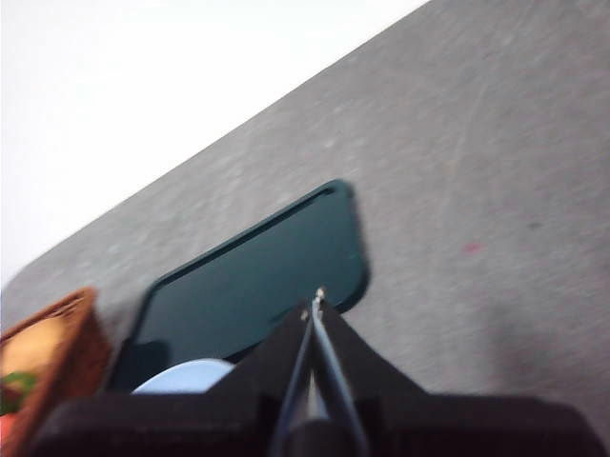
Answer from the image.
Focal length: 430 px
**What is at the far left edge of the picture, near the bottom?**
A brown container with colourful contents

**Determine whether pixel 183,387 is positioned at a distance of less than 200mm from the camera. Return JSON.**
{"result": false}

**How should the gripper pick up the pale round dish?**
Grip it gently by the rim and keep it level as it lifts.

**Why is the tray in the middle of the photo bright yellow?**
The tray isn't bright yellow; it is a dark green-black colour.

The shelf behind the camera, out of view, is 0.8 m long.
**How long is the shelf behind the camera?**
0.8 m

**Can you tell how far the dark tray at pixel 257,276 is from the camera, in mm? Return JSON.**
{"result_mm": 376}

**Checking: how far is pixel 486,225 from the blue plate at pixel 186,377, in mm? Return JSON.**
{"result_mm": 227}

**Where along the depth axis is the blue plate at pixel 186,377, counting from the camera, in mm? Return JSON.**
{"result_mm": 300}

